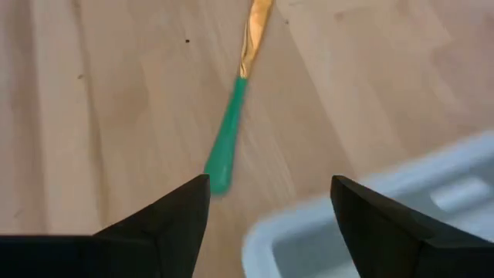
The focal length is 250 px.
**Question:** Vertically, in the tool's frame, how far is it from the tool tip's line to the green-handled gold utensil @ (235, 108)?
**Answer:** 7 millimetres up

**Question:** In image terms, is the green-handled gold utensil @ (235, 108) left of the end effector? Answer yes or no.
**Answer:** Yes

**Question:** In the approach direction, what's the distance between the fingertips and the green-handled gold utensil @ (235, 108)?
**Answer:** 111 millimetres

